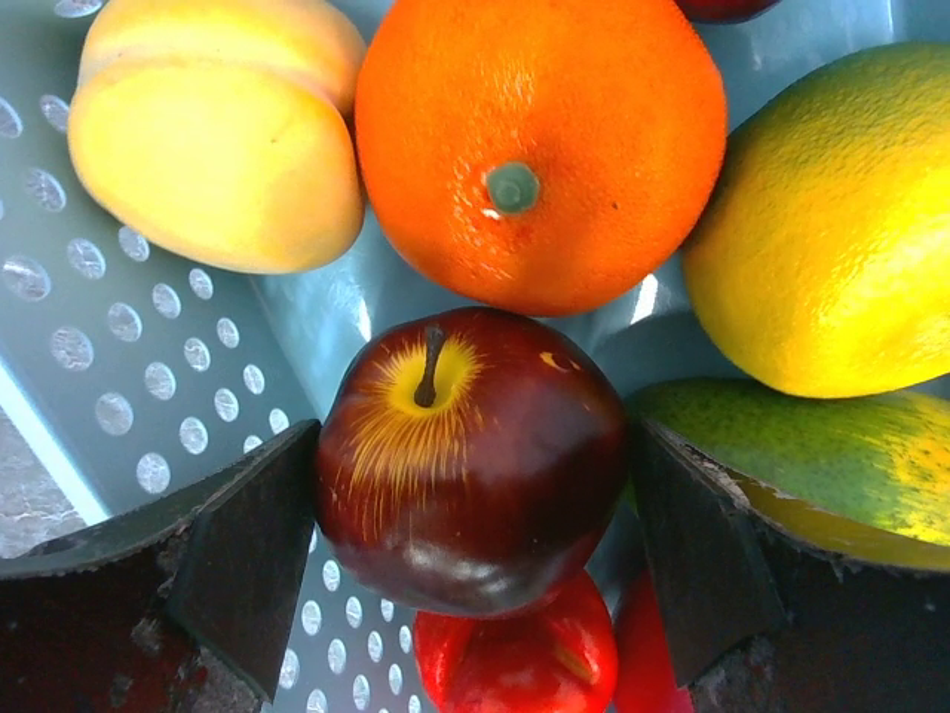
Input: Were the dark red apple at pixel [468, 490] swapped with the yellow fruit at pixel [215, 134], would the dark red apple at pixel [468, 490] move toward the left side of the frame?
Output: Yes.
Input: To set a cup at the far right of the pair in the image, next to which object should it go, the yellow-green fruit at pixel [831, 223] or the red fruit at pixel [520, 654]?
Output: The yellow-green fruit.
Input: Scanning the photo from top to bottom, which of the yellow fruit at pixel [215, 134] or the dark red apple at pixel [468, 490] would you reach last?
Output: The dark red apple.
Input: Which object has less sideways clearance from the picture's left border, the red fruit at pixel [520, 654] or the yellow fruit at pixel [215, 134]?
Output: The yellow fruit.
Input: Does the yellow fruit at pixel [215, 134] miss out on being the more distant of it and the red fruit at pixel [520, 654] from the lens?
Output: Yes.
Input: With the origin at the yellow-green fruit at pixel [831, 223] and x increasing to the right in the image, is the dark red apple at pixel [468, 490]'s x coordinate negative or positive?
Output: Negative.
